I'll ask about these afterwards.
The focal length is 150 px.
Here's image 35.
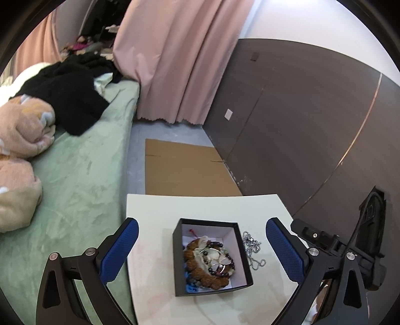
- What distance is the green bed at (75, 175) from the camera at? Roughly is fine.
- ~0.25 m
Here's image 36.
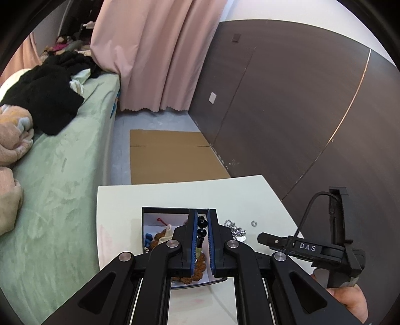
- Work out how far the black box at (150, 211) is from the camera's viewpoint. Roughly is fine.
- ~0.20 m
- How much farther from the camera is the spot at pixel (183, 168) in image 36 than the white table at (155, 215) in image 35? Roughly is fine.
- 0.75 m
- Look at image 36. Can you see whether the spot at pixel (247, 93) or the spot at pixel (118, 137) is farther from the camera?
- The spot at pixel (118, 137)
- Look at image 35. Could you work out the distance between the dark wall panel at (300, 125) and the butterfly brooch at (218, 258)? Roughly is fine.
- ~0.79 m
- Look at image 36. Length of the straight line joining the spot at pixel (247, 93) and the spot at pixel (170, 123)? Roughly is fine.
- ~0.81 m
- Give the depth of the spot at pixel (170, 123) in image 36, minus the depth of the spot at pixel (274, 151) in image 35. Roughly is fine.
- 0.57 m
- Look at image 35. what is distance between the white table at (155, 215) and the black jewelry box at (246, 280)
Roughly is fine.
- ~0.19 m
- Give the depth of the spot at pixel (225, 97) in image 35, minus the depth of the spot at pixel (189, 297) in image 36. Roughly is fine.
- 1.18 m
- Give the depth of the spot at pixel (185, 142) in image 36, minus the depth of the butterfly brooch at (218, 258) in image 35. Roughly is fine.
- 1.02 m
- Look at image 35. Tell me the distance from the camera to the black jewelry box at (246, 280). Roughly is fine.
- ~0.18 m
